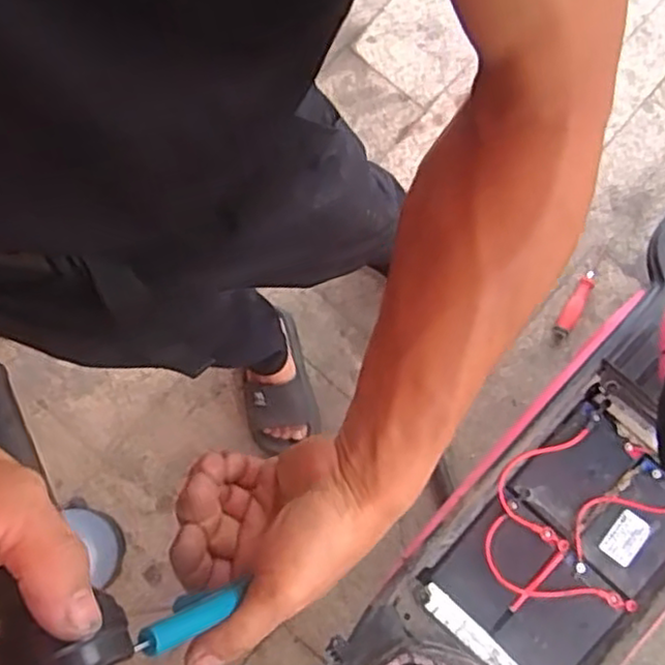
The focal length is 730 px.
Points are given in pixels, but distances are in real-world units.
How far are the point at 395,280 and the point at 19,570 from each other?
201 millimetres

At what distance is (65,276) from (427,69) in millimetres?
1022

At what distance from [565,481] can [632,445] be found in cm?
9.6

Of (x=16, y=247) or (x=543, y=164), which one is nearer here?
(x=543, y=164)

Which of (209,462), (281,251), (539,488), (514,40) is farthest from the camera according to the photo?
(539,488)

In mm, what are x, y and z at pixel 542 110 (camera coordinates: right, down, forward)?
(90, -95, 304)

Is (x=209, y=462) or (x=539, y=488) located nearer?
(x=209, y=462)

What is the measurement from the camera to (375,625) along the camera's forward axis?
2.666 feet

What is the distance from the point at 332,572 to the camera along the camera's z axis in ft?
1.12

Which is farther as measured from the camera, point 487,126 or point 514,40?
point 487,126

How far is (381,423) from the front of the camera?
0.35 m

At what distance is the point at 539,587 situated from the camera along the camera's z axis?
0.87 meters

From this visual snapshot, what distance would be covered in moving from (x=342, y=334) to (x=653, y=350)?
0.56m

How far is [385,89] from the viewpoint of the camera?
4.391ft

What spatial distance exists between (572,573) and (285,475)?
2.031 feet

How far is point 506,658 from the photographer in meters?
0.86

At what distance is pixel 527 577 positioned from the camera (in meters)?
0.87

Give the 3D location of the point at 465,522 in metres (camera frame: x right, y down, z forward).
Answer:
(0.173, 0.244, 0.915)

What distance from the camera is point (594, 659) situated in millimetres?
863

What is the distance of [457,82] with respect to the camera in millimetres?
1306

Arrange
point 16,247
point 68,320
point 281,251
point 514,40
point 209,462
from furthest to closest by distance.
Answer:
point 281,251
point 68,320
point 16,247
point 209,462
point 514,40

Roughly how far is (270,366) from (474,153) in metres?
0.90

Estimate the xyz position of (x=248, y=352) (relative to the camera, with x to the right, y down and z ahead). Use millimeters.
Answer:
(-119, 30, 1085)
